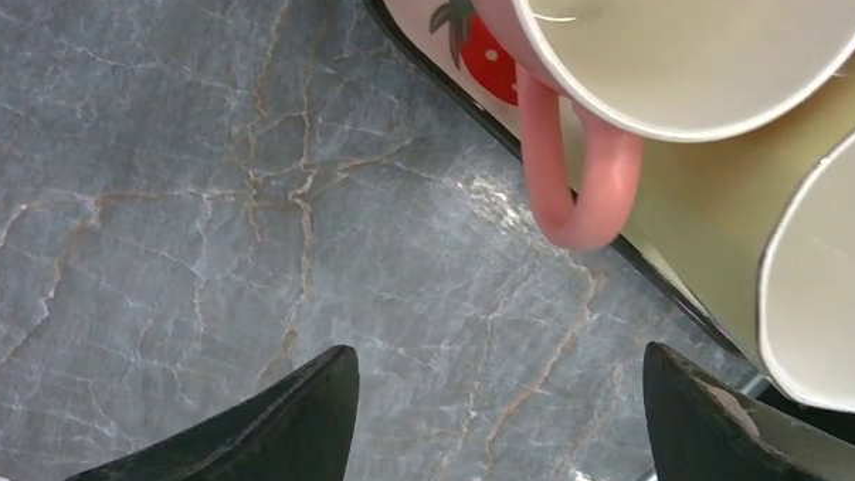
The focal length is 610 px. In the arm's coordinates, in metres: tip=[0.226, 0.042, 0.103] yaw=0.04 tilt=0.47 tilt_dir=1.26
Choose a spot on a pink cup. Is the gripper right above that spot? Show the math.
Pink cup: pixel (678, 67)
Going straight down, the gripper lands at: (456, 224)
Gap right in the picture ≈ 0.049 m
Gap up in the picture ≈ 0.064 m
Picture right, in the arm's axes = (cos(yaw), sin(yaw)) = (cos(0.04), sin(0.04)) = (0.999, 0.040)
Picture up, in the arm's axes = (-sin(yaw), cos(yaw)) = (-0.040, 0.999)
Move = gap right × picture right + gap up × picture up = 0.049 × (0.999, 0.040) + 0.064 × (-0.040, 0.999) = (0.046, 0.066) m
Goal = tip + move = (0.226, 0.042) + (0.046, 0.066) = (0.272, 0.108) m
Length of the move = √(0.046² + 0.066²) = 0.080 m
Lined up (within 0.02 m)? 0.080 ≥ 0.02, so no
